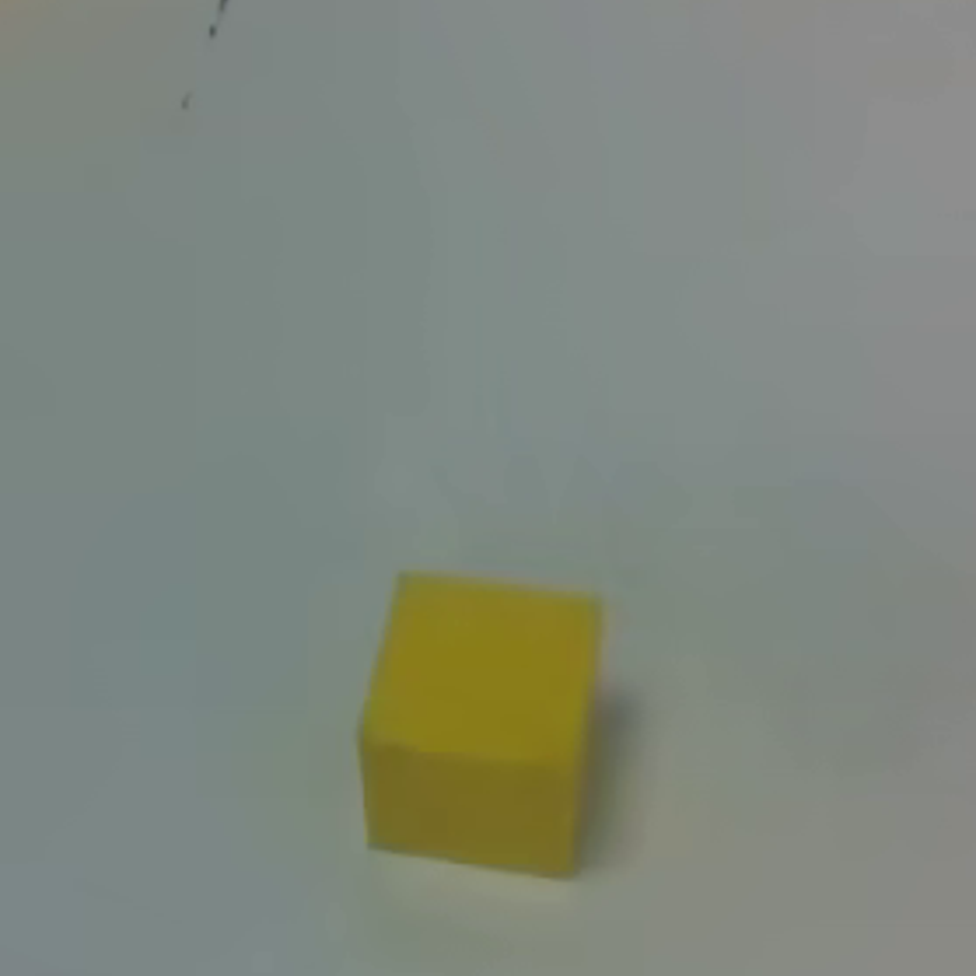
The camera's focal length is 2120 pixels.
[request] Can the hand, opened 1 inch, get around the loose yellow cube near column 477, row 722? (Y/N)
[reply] N.
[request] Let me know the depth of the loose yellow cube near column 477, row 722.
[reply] The depth of the loose yellow cube near column 477, row 722 is 38.5 centimeters.
